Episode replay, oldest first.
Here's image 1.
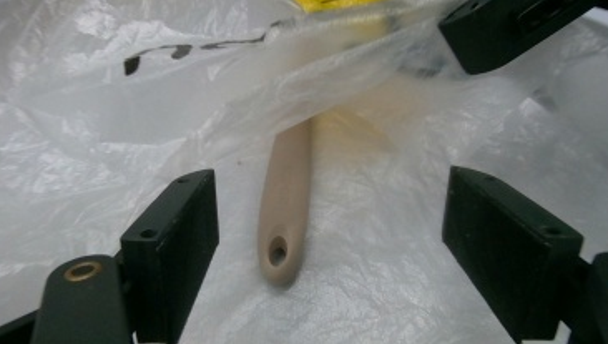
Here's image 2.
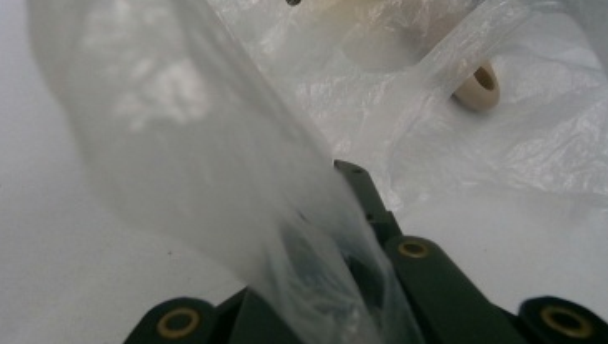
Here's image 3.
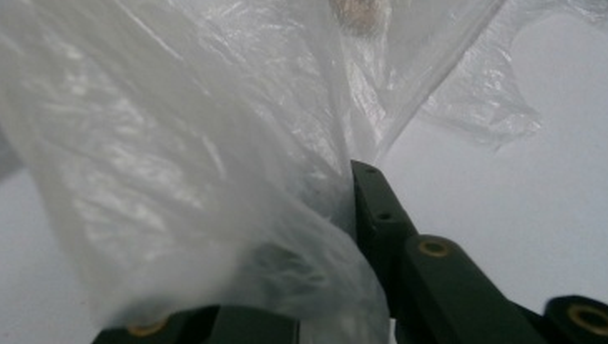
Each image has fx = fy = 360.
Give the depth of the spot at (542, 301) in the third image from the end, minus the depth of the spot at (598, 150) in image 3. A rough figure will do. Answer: -9 cm
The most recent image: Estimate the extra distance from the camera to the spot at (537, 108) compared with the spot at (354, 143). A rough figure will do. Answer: Around 3 cm
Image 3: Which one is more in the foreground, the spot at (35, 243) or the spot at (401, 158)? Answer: The spot at (35, 243)
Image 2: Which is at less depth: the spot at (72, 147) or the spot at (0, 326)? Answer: The spot at (0, 326)
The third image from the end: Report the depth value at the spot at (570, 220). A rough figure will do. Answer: Around 18 cm
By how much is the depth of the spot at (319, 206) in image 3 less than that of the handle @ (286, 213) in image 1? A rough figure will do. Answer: 7 cm
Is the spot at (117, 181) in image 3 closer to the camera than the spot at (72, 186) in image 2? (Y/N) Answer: Y
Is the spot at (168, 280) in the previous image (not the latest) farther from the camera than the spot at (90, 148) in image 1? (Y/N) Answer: N
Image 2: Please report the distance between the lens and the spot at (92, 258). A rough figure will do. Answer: Around 10 cm
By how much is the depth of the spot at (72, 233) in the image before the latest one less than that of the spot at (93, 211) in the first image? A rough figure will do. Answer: 7 cm
